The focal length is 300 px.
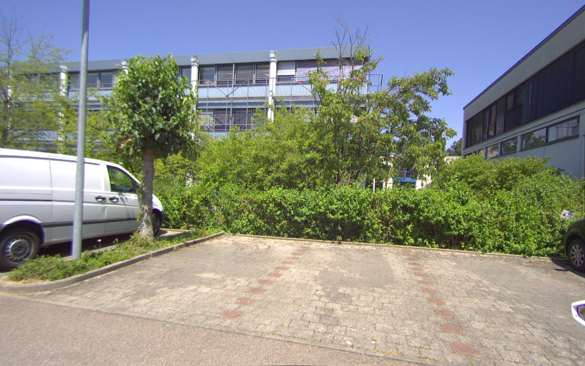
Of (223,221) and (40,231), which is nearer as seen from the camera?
(40,231)

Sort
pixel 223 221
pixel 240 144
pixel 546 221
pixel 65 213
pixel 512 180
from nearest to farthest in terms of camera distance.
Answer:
pixel 65 213 < pixel 546 221 < pixel 223 221 < pixel 240 144 < pixel 512 180

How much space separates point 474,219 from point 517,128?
1490cm

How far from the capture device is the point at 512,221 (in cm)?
733

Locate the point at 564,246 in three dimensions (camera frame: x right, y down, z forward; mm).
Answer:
(5637, 1223, 6274)

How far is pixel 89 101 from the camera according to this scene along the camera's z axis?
24255 mm

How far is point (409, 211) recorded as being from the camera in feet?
25.2

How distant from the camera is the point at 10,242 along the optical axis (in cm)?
471

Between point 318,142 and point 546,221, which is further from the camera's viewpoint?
point 318,142

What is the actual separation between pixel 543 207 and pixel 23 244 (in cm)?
1083

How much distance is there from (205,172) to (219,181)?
579mm

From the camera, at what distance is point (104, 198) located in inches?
254

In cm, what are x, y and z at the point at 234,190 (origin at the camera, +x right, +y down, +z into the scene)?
(-185, 16, 924)

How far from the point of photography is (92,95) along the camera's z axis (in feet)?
18.2

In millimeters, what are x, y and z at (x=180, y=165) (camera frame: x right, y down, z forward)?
(-5617, -946, 14711)

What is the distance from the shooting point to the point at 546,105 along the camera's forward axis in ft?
51.9

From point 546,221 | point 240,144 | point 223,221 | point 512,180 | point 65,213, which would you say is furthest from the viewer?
point 512,180

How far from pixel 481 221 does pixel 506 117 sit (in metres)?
17.3

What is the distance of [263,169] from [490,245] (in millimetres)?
6745

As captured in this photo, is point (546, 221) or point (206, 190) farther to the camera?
point (206, 190)

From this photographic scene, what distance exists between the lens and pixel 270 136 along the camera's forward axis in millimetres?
9859

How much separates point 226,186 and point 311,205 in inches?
117

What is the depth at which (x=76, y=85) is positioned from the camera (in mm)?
4591
